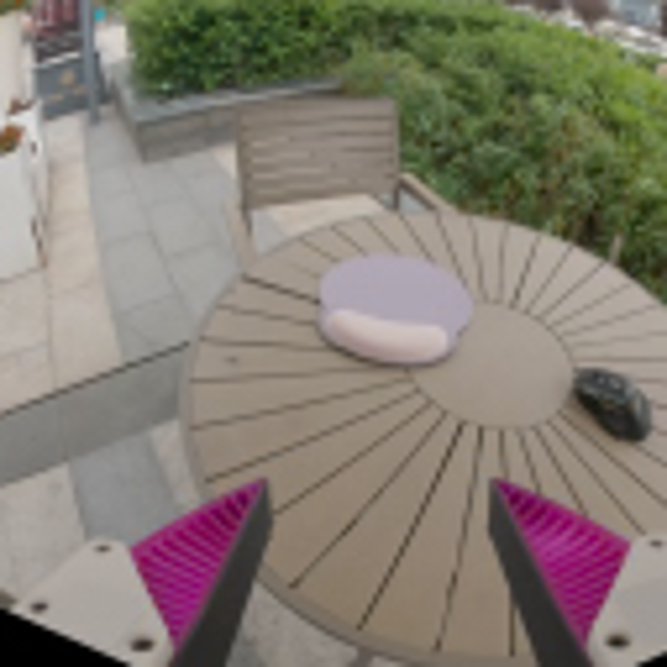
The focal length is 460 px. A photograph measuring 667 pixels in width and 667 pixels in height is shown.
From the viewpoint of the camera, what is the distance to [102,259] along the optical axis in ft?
6.847

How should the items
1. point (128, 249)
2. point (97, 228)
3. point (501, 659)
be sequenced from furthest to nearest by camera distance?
point (97, 228), point (128, 249), point (501, 659)

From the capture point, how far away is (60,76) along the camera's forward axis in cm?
368.6

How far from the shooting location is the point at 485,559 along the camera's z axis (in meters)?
0.408

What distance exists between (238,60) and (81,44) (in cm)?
236.6

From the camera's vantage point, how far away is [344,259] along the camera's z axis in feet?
2.541

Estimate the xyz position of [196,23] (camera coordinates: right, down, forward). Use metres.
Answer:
(-1.084, -2.252, 2.717)

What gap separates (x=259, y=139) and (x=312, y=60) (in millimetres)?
2739

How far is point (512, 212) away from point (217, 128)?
7.158 feet

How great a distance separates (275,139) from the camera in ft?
3.936

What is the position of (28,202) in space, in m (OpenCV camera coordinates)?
(-1.524, -0.612, 1.816)

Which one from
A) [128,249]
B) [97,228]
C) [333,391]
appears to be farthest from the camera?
[97,228]

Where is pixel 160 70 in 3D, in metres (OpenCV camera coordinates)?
(-1.371, -1.944, 2.881)

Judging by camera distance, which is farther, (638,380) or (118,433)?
(118,433)

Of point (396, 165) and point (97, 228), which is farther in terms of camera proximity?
point (97, 228)

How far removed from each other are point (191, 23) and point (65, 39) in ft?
7.475

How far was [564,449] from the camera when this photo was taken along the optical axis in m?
0.501

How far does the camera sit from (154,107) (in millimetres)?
2972

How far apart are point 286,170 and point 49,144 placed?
3.605 metres

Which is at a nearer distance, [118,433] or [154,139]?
[118,433]

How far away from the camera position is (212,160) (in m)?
2.983

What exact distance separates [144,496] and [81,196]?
7.242 feet

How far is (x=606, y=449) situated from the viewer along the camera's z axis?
1.616 feet
